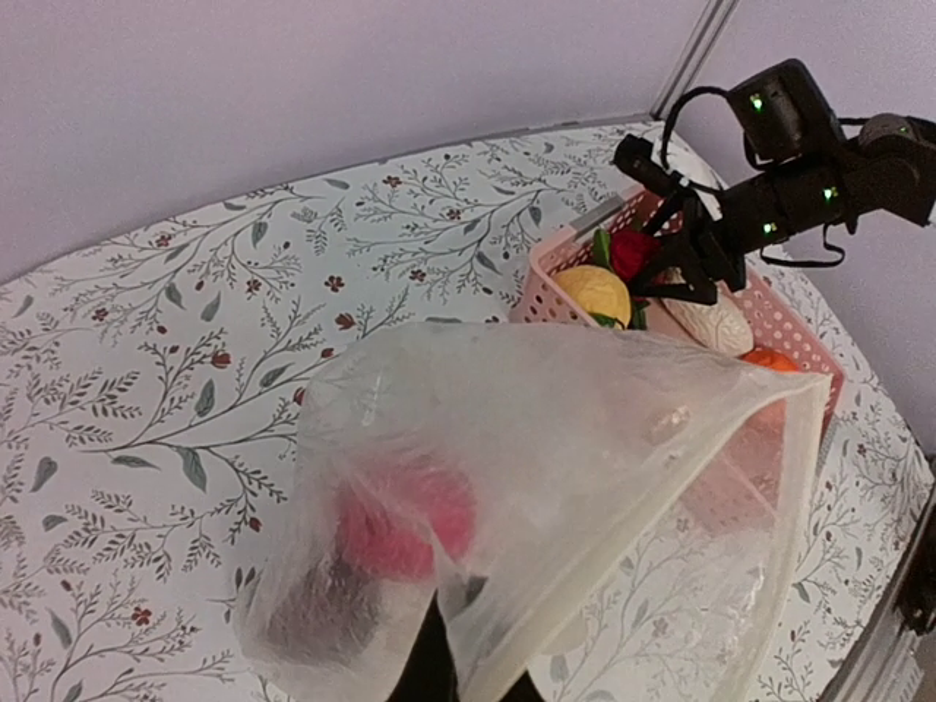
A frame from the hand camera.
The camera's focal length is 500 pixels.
Let me know the depth of the yellow lemon seen at 593,285. Measure in cm. Reply in plain English. About 38.0 cm.
How long is the yellow lemon seen at 593,285 from one end to the other? Measure in cm. Reply in plain English. I'd put the yellow lemon seen at 593,285 at 6.5 cm.
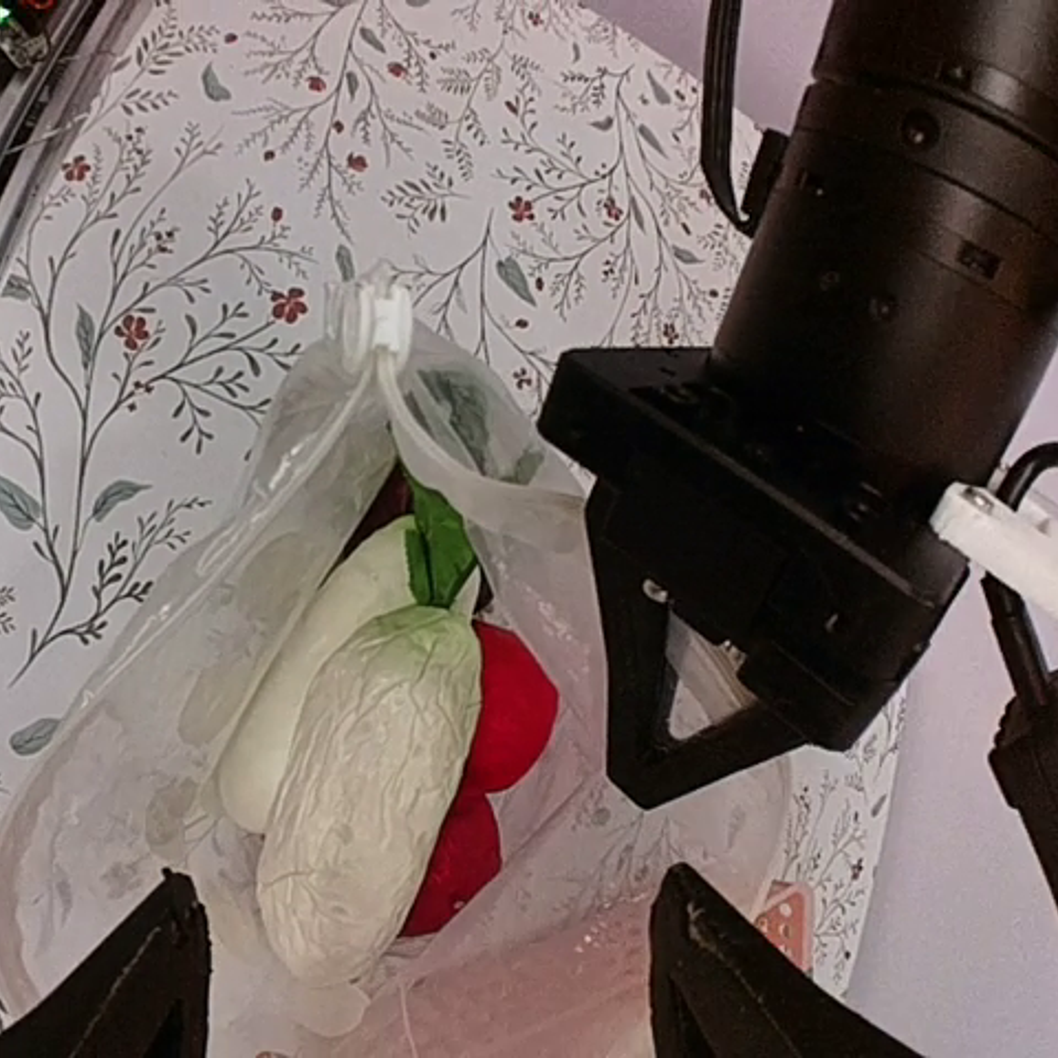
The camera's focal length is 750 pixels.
Let me know the depth of the pale green-white leafy vegetable seen at 386,721. Measure in cm. Reply in plain English. About 20.5 cm.
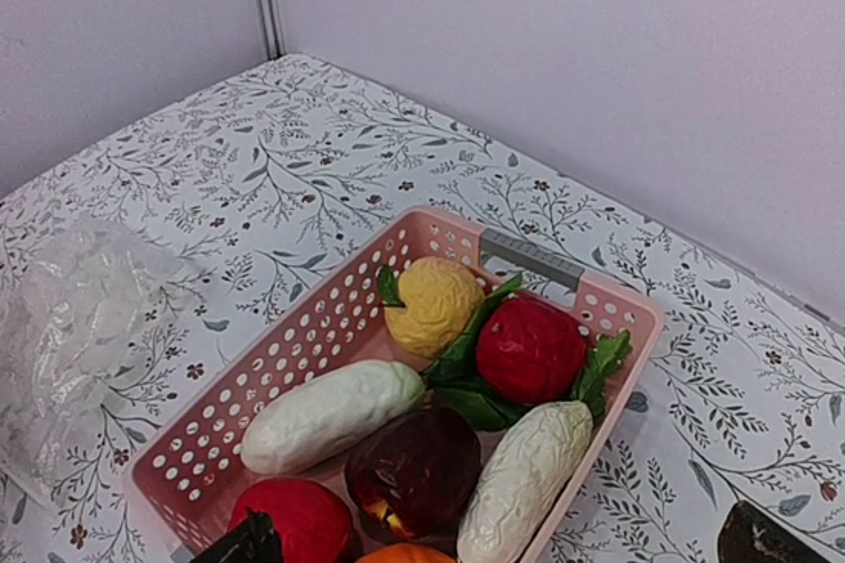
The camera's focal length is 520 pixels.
Let me know the depth of the basket seen at 189,476. Measure in cm. Reply in plain English. About 27.3 cm.
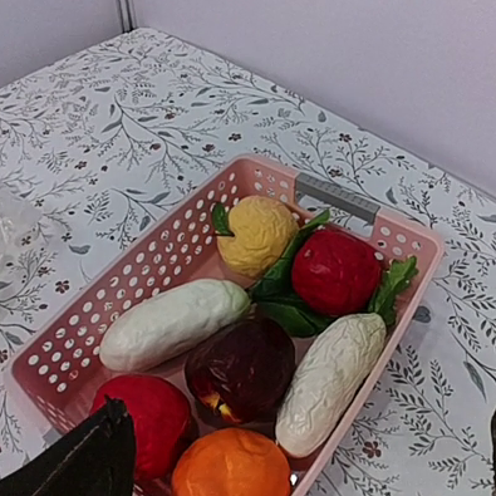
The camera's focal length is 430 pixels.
Let me know the depth of the basket seen at 55,377. Measure in cm. Reply in plain English. About 27.2 cm.
